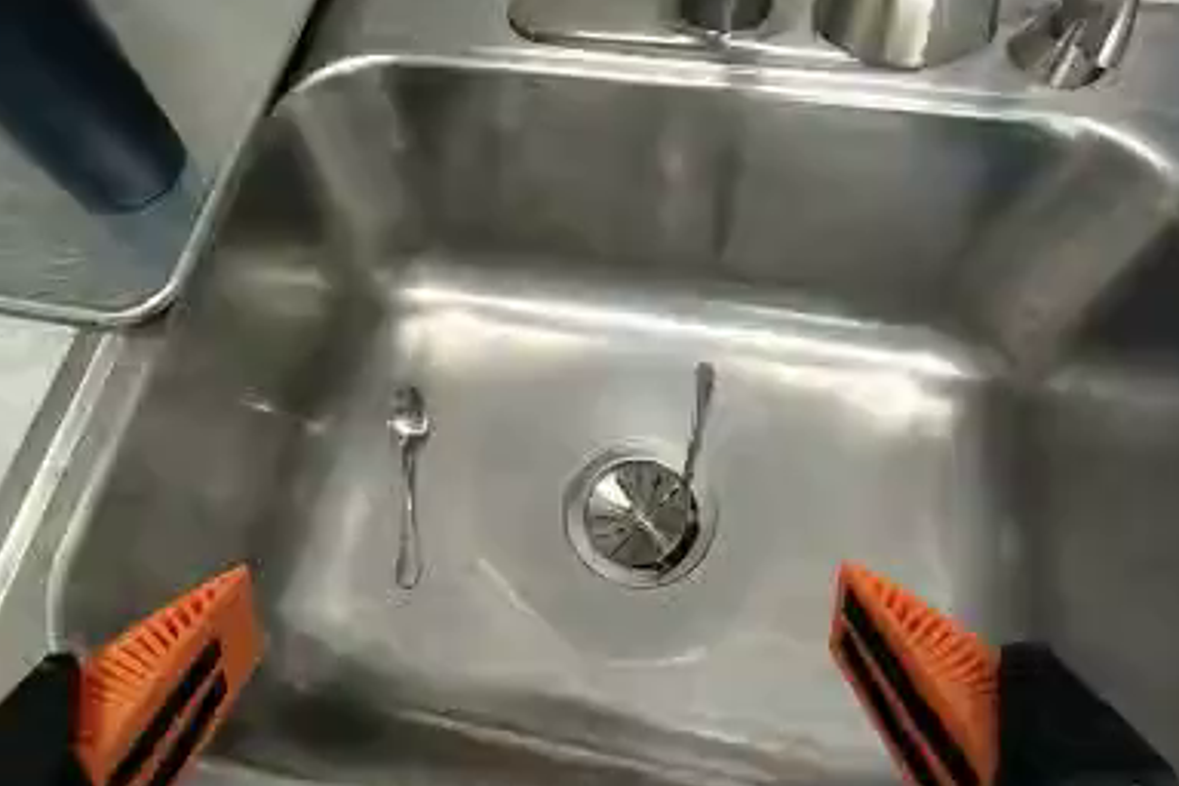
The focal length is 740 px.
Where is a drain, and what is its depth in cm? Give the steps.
Pixel: (637, 523)
Opposite edges: (566, 518), (710, 518)
Size in pixels = 710 − 566 = 144 px
Real size ≈ 11.0 cm
Distance from the camera = focal length × real size ÷ size in pixels = 740 × 11.0 ÷ 144 = 56.5 cm
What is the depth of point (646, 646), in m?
0.527
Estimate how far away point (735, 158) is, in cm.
47.9
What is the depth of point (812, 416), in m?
0.577
